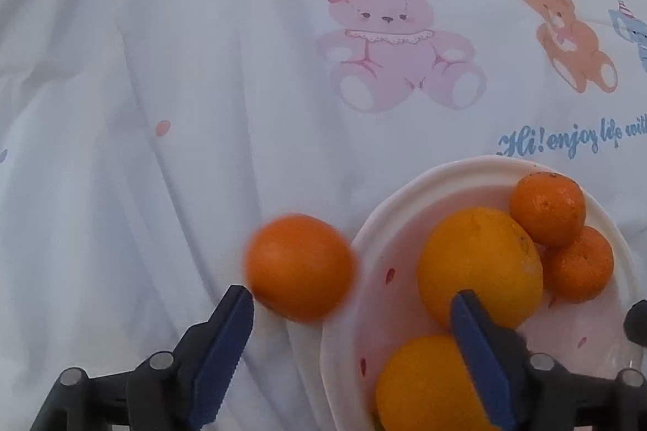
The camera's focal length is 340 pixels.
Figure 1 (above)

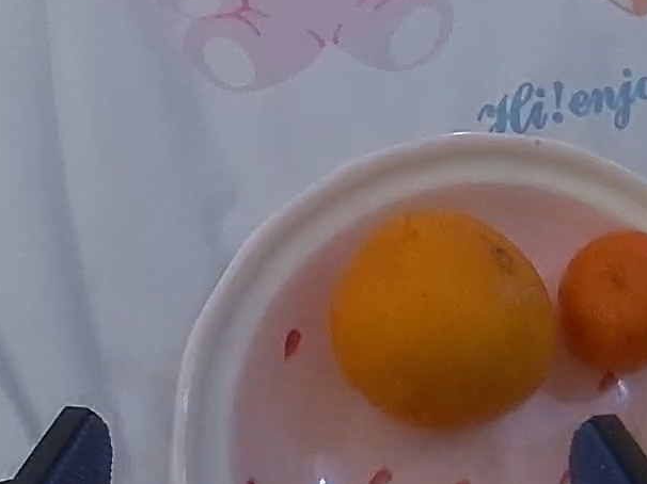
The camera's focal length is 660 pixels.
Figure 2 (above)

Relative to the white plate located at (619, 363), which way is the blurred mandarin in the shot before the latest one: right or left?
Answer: left
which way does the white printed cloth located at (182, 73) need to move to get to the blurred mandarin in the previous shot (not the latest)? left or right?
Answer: right
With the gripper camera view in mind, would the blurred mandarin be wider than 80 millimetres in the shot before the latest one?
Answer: no
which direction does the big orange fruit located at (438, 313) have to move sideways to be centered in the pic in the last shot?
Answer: left
